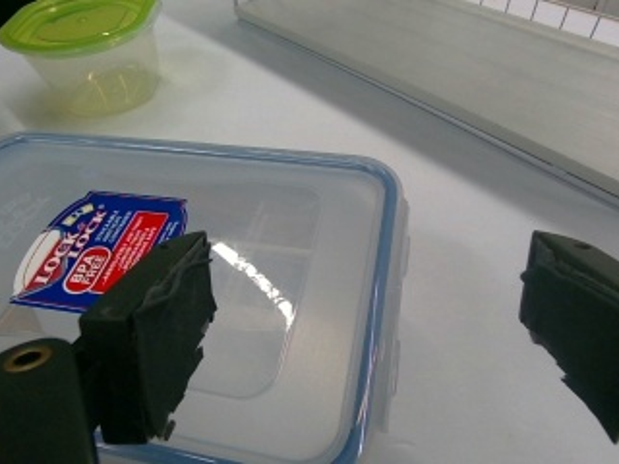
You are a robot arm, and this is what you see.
depth of the surface at [151, 360]
[mm] A rough figure will do. Format: JSON Answer: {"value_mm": 71}
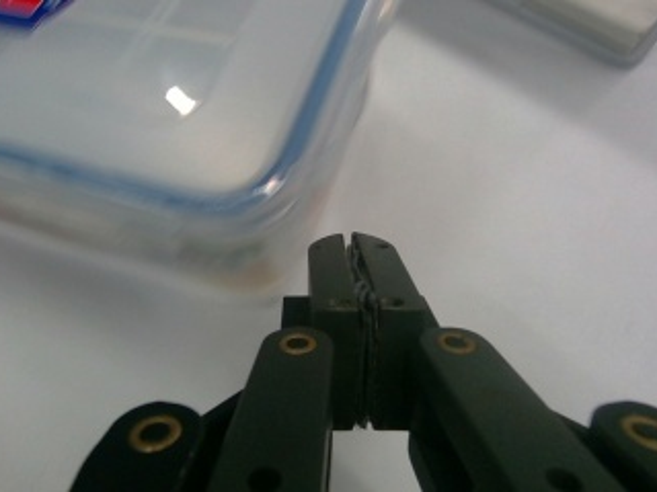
depth of the surface at [72, 232]
[mm] A rough figure will do. Format: JSON Answer: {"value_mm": 166}
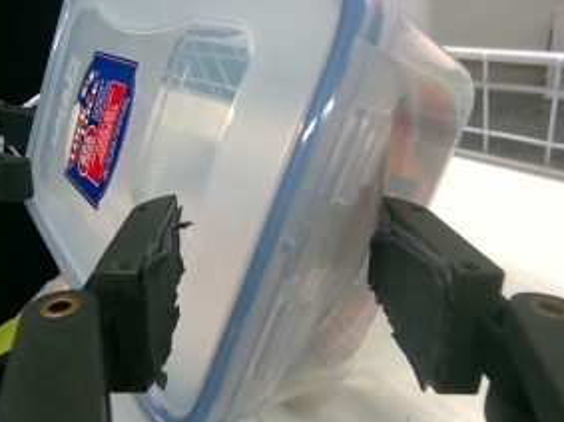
depth of the surface at [511, 26]
[mm] A rough figure will do. Format: JSON Answer: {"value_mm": 1448}
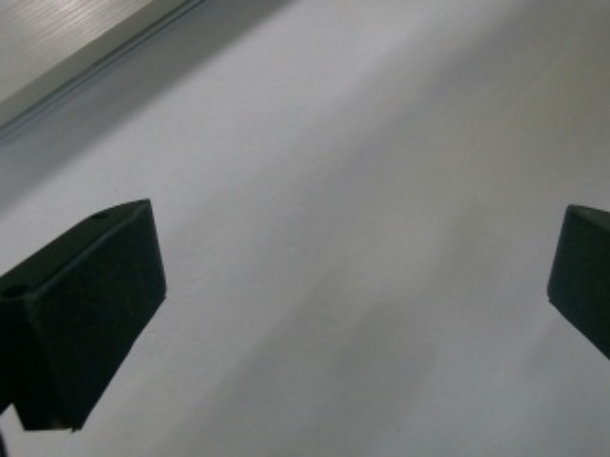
depth of the surface at [321, 395]
[mm] A rough figure will do. Format: JSON Answer: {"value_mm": 127}
